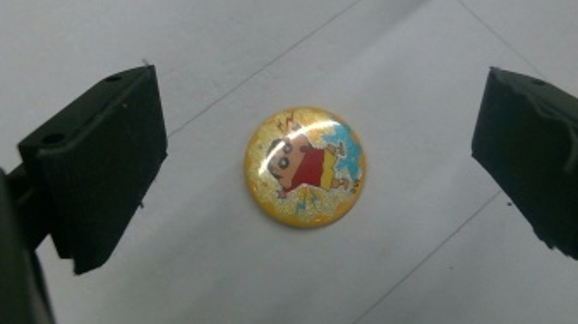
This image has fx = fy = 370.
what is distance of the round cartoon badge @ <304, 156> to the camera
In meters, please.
0.136
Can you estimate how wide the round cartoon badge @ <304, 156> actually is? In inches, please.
1.7
